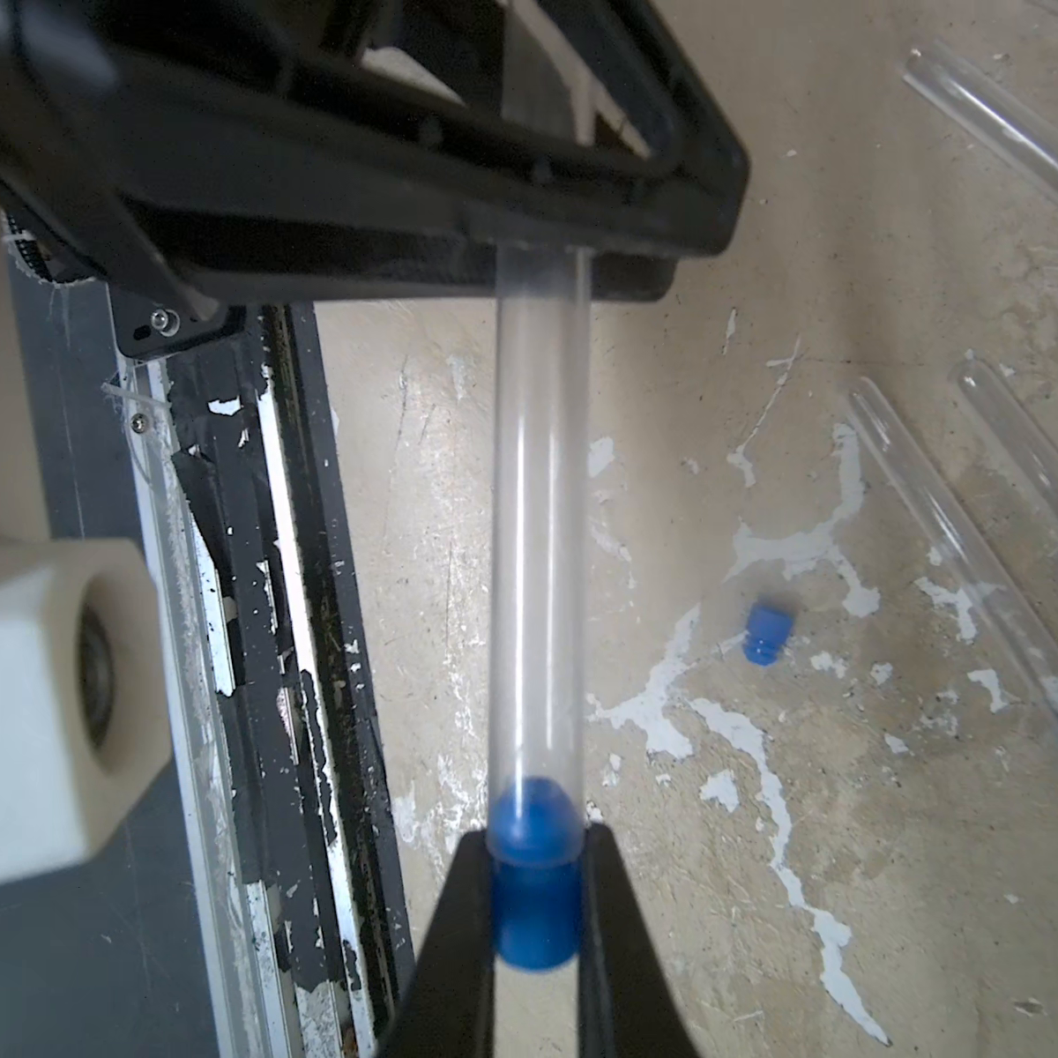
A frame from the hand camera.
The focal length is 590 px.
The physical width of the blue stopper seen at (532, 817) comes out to 12 millimeters.
